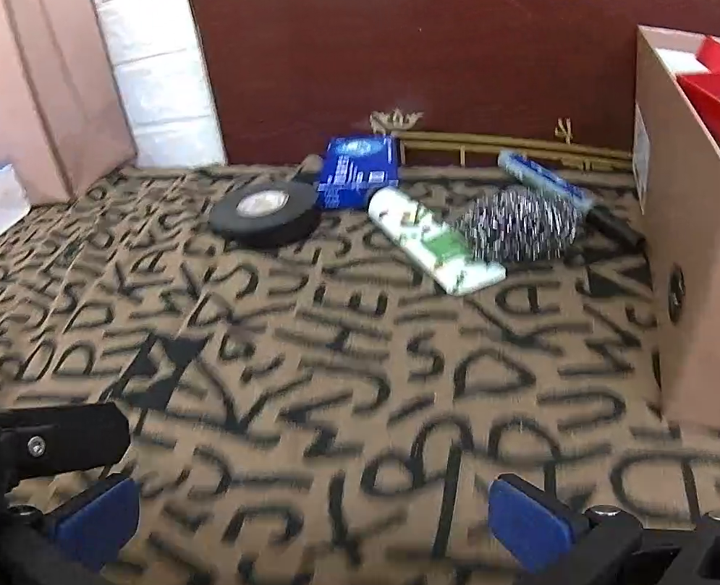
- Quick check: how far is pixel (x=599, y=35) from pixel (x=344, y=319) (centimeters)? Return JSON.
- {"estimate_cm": 29.4}
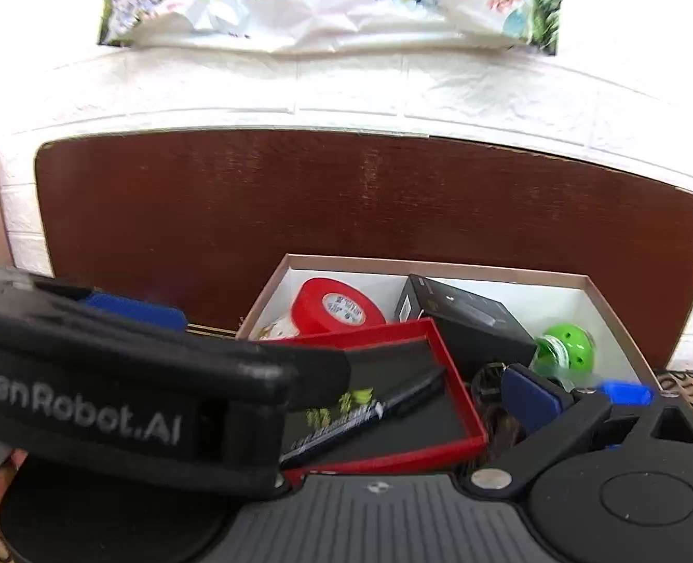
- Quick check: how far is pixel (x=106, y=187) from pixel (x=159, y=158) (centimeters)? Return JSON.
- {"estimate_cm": 8.8}
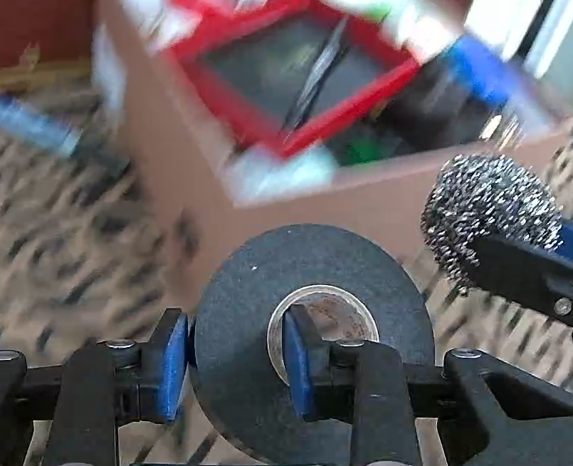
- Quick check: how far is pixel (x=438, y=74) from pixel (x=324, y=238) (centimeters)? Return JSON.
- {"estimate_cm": 22.3}
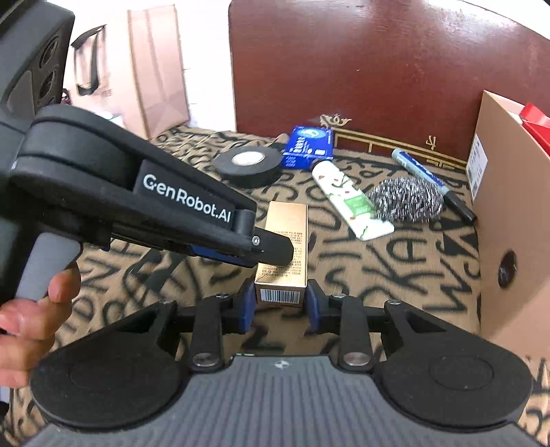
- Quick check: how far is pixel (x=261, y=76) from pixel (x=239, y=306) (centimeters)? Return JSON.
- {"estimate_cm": 37.4}
